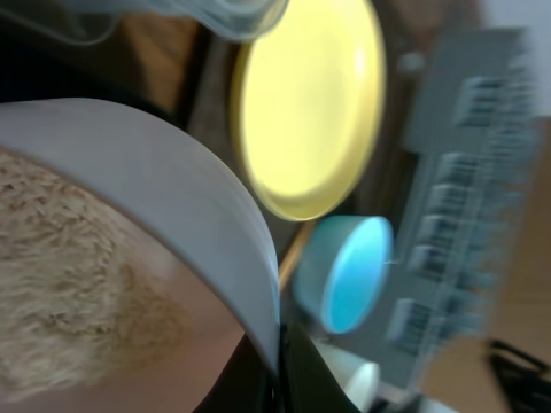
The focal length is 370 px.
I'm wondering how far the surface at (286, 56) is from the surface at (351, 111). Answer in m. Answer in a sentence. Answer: Measured in 3D, the distance from the surface at (351, 111) to the surface at (286, 56) is 0.107 metres.
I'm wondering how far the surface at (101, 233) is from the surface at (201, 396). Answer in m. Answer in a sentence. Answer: Measured in 3D, the distance from the surface at (201, 396) to the surface at (101, 233) is 0.064 metres.
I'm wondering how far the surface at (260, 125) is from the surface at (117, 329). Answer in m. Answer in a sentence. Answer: Measured in 3D, the distance from the surface at (117, 329) to the surface at (260, 125) is 0.173 metres.
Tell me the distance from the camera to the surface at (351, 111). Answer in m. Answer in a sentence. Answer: In this image, the depth of the surface at (351, 111) is roughly 0.352 metres.
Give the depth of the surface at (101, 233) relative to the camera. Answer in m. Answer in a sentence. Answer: The surface at (101, 233) lies at roughly 0.123 metres from the camera.
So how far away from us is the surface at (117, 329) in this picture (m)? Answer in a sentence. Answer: The distance from the camera to the surface at (117, 329) is 0.136 metres.
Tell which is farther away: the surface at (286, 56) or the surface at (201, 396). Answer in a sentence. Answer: When the surface at (286, 56) and the surface at (201, 396) are compared by camera distance, the farther is the surface at (286, 56).
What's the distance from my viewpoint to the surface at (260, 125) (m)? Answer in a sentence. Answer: Looking through the camera, the surface at (260, 125) is about 0.267 metres away.
